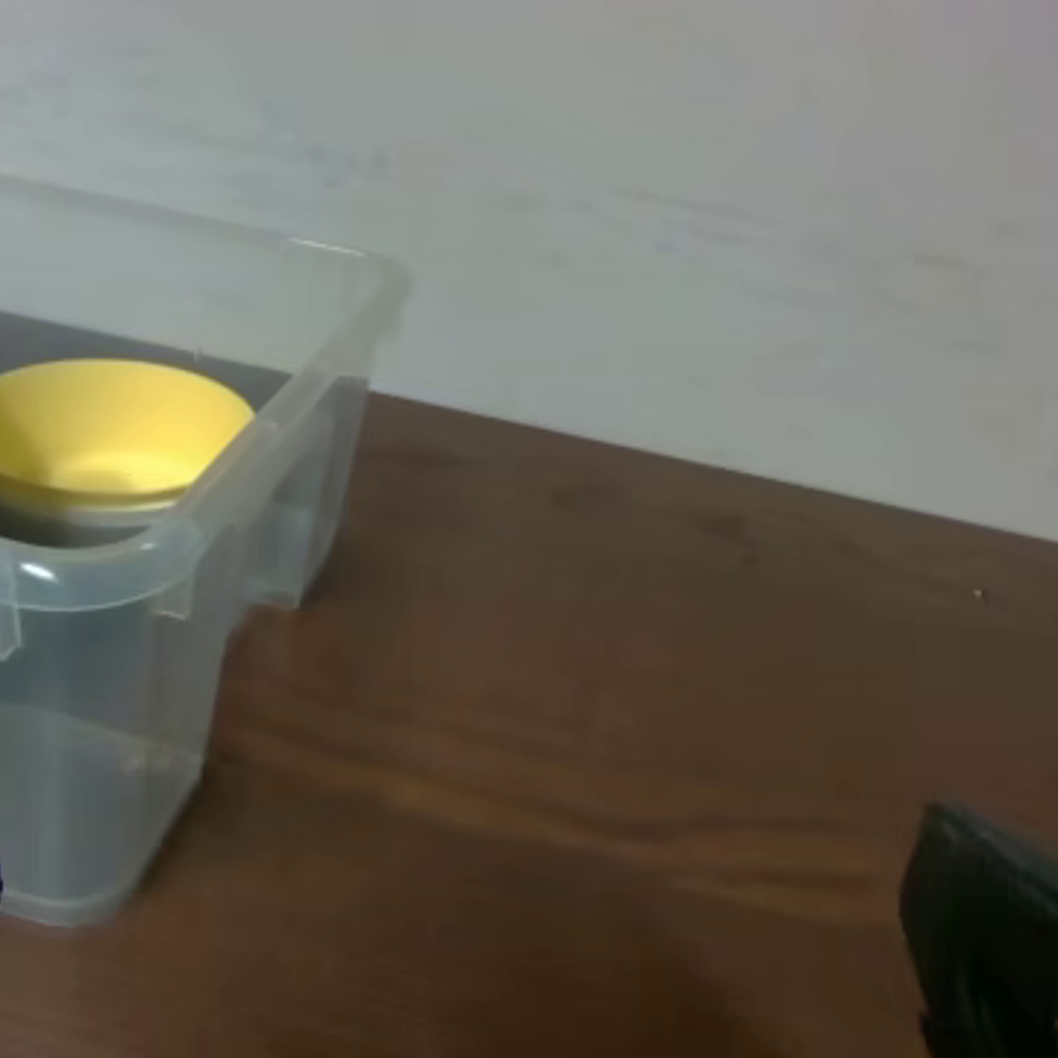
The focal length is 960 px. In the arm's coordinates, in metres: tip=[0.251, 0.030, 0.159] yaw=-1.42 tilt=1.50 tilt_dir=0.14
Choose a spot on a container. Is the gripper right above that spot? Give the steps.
Container: pixel (101, 277)
Spot straight below the gripper: below the picture
Error right in the picture ≈ -0.151 m
Error up in the picture ≈ 0.370 m
Picture right, in the arm's axes = (cos(yaw), sin(yaw)) = (cos(-1.42), sin(-1.42)) = (0.150, -0.989)
Picture up, in the arm's axes = (-sin(yaw), cos(yaw)) = (0.989, 0.150)
Move = error right * picture right + error up * picture up = -0.151 * (0.150, -0.989) + 0.370 * (0.989, 0.150) = (0.343, 0.205) m
New position = tip + move = (0.251, 0.030) + (0.343, 0.205) = (0.594, 0.235) m
Distance to move = sqrt(0.343^2 + 0.205^2) = 0.400 m
Lined up (within 0.02 m)? 0.400 >= 0.02, so no
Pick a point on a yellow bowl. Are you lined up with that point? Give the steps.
Yellow bowl: pixel (101, 430)
Spot straight below the gripper: below the picture
Error right in the picture ≈ -0.139 m
Error up in the picture ≈ 0.318 m
Picture right, in the arm's axes = (cos(yaw), sin(yaw)) = (cos(-1.42), sin(-1.42)) = (0.150, -0.989)
Picture up, in the arm's axes = (-sin(yaw), cos(yaw)) = (0.989, 0.150)
Move = error right * picture right + error up * picture up = -0.139 * (0.150, -0.989) + 0.318 * (0.989, 0.150) = (0.294, 0.185) m
New position = tip + move = (0.251, 0.030) + (0.294, 0.185) = (0.545, 0.215) m
Distance to move = sqrt(0.294^2 + 0.185^2) = 0.347 m
Lined up (within 0.02 m)? 0.347 >= 0.02, so no
